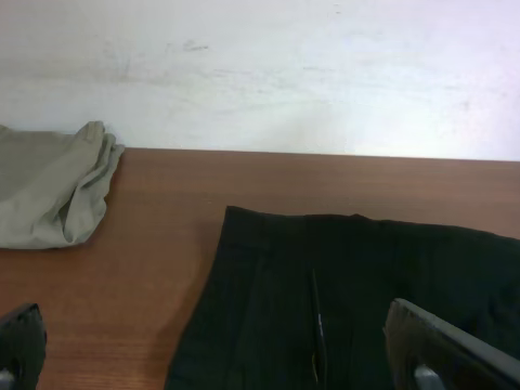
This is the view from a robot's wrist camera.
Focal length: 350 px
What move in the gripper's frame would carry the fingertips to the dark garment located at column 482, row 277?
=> Right: 26.8 cm, down: 15.7 cm and forward: 21.0 cm.
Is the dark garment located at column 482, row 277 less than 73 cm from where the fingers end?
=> Yes.
